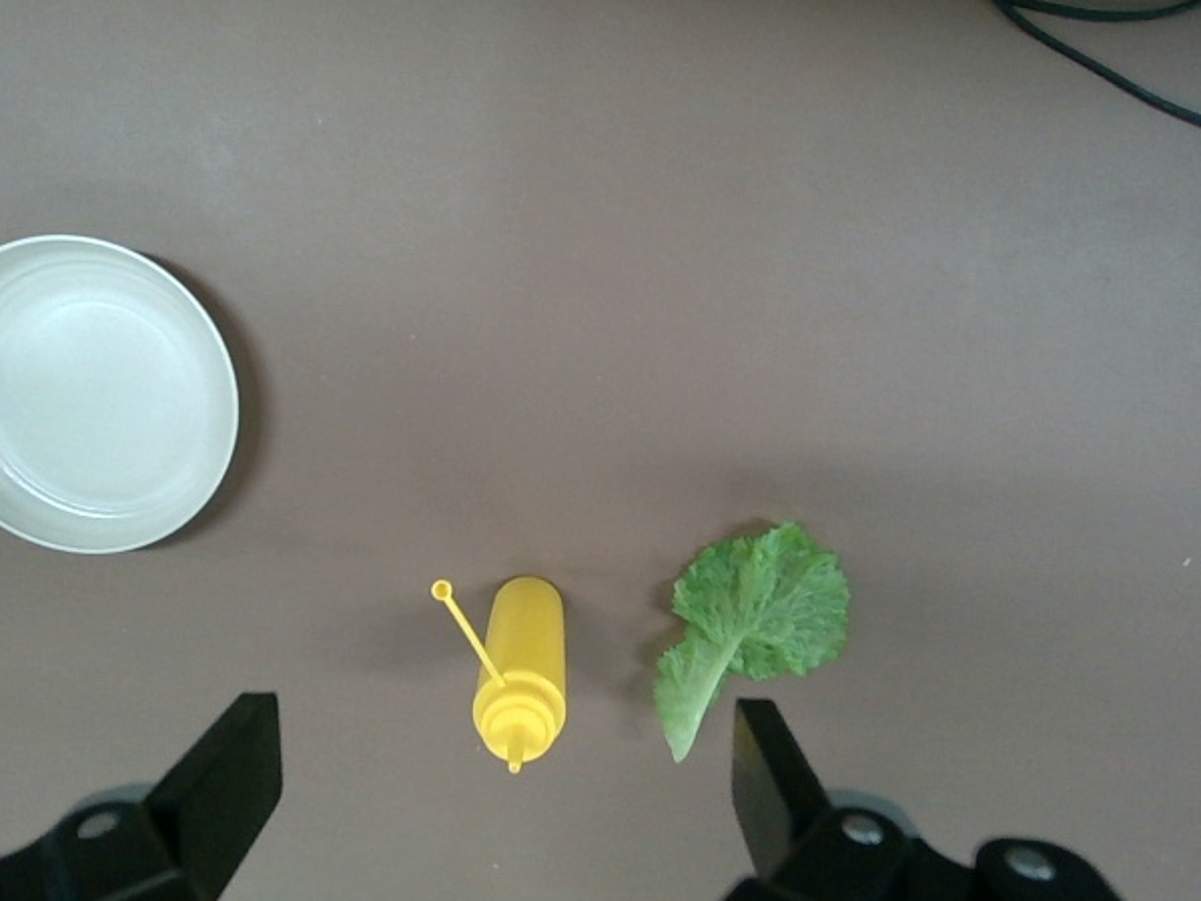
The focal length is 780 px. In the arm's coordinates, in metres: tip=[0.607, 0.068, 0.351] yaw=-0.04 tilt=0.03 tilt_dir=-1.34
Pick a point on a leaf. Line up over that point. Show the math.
Leaf: at (762, 601)
Where the gripper would land: (537, 445)
Error right in the image ≈ 0.146 m
Error up in the image ≈ -0.101 m
Image right, in the arm's axes = (cos(yaw), sin(yaw)) = (cos(-0.04), sin(-0.04)) = (0.999, -0.040)
Image up, in the arm's axes = (-sin(yaw), cos(yaw)) = (0.040, 0.999)
Move = error right × image right + error up × image up = 0.146 × (0.999, -0.040) + (-0.101) × (0.040, 0.999) = (0.142, -0.107) m
New position = tip + move = (0.607, 0.068) + (0.142, -0.107) = (0.749, -0.039) m
Length of the move = √(0.142² + (-0.107)²) = 0.178 m
Lined up before moving (within 0.02 m)? 0.178 ≥ 0.02, so no
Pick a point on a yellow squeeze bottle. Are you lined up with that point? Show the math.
Yellow squeeze bottle: at (522, 705)
Where the gripper would land: (537, 445)
Error right in the image ≈ -0.007 m
Error up in the image ≈ -0.105 m
Image right, in the arm's axes = (cos(yaw), sin(yaw)) = (cos(-0.04), sin(-0.04)) = (0.999, -0.040)
Image up, in the arm's axes = (-sin(yaw), cos(yaw)) = (0.040, 0.999)
Move = error right × image right + error up × image up = -0.007 × (0.999, -0.040) + (-0.105) × (0.040, 0.999) = (-0.011, -0.105) m
New position = tip + move = (0.607, 0.068) + (-0.011, -0.105) = (0.596, -0.037) m
Length of the move = √((-0.011)² + (-0.105)²) = 0.106 m
Lined up (within 0.02 m)? 0.106 ≥ 0.02, so no
